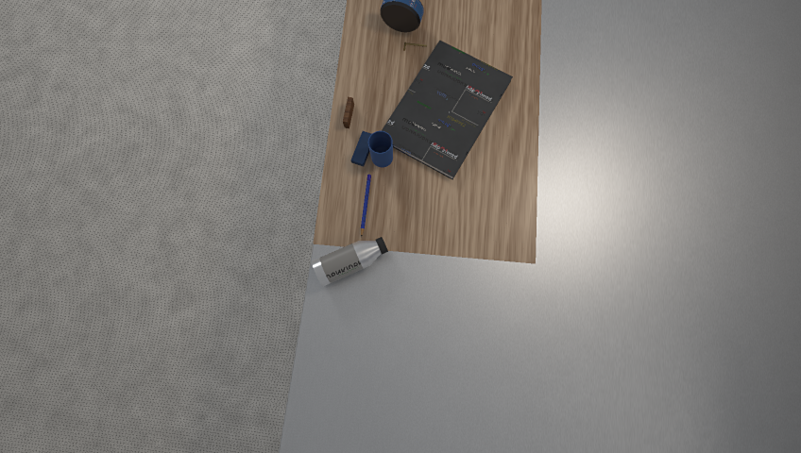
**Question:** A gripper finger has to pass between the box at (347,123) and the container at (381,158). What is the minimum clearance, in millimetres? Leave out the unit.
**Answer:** 69

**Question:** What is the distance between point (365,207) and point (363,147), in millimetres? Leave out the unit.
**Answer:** 119

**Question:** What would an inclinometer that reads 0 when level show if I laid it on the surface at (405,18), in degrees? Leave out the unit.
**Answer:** 90

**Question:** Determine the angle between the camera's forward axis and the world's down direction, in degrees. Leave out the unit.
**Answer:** 13

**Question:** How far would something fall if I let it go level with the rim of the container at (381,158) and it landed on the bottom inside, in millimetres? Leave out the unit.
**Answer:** 66

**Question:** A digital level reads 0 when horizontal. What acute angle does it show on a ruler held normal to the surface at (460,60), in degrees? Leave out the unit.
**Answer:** 90

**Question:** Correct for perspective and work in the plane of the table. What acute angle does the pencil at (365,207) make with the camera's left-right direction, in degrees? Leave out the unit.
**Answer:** 84

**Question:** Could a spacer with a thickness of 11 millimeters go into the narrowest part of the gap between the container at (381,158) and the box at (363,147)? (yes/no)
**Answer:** no

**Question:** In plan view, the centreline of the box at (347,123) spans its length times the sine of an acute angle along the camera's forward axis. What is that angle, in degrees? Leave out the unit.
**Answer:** 80

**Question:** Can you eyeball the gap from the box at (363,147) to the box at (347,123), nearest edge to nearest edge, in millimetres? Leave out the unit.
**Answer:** 29

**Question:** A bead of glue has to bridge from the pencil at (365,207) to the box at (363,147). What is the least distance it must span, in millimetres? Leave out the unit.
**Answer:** 19

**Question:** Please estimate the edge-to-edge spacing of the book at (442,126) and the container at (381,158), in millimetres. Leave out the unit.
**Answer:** 7

